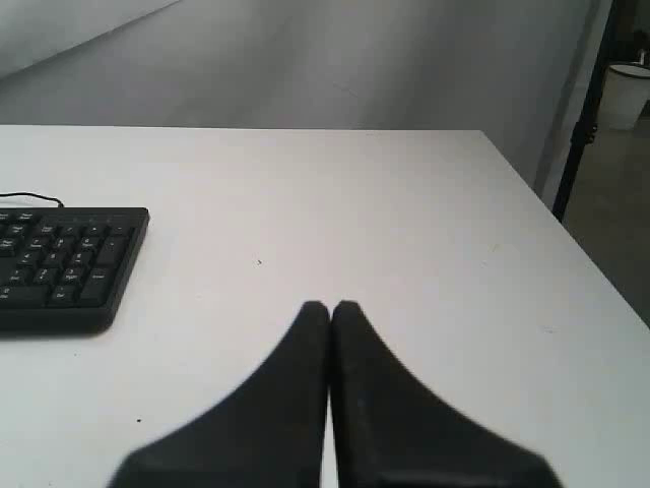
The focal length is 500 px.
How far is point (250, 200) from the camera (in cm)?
50.7
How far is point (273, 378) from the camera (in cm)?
8.0
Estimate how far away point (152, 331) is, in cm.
35.1
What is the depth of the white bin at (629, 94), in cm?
276.1
